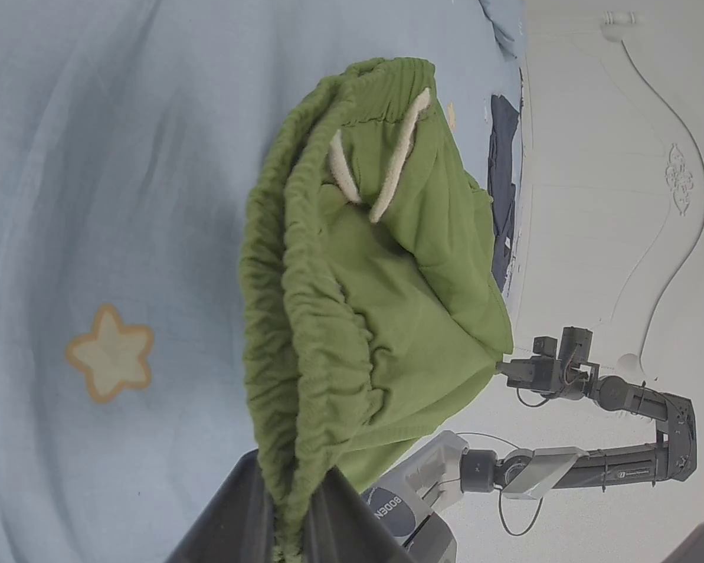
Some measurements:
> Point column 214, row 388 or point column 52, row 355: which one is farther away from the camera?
point column 214, row 388
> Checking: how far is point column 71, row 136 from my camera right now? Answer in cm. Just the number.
6.9
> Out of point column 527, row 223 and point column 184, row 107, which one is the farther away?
point column 527, row 223
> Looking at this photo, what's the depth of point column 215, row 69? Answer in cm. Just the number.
11.0
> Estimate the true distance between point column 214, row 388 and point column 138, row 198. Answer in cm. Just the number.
9.2
